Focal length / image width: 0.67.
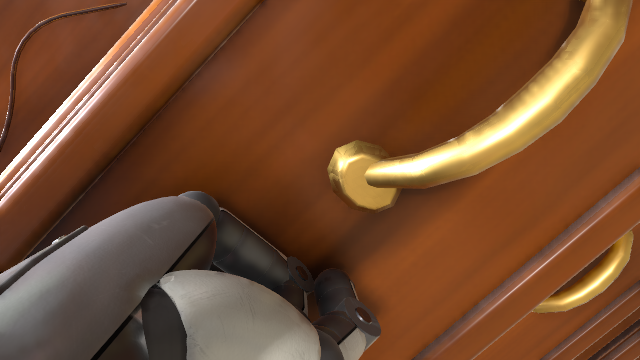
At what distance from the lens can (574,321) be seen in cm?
29.9

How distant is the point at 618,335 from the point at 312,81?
0.318 metres

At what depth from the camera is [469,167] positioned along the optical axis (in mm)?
109

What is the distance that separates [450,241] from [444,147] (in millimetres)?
49

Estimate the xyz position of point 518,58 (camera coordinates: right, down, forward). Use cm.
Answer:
(6.1, -3.7, 13.2)

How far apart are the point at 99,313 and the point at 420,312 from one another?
119 mm

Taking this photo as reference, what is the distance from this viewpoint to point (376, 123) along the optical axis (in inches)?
5.28

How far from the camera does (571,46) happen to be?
10.4cm

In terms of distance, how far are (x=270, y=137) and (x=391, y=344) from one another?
0.089m

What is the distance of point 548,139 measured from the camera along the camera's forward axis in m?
0.141

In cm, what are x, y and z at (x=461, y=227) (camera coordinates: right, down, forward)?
(4.8, 1.6, 14.8)

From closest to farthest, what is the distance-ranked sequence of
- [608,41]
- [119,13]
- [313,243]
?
[608,41]
[313,243]
[119,13]

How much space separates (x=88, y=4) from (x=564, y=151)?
28.3 centimetres

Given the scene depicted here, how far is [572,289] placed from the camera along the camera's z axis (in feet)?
0.847

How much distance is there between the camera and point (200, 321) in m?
0.072

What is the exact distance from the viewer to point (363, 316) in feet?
0.405

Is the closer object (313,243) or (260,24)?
(260,24)

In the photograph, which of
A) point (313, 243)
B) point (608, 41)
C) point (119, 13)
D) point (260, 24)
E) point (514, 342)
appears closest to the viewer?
point (608, 41)

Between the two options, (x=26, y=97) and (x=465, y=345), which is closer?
(x=465, y=345)

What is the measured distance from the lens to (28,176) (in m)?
0.125

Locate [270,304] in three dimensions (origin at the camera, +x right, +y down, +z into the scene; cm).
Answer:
(-1.0, 2.4, 8.4)

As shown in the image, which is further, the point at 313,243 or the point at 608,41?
the point at 313,243
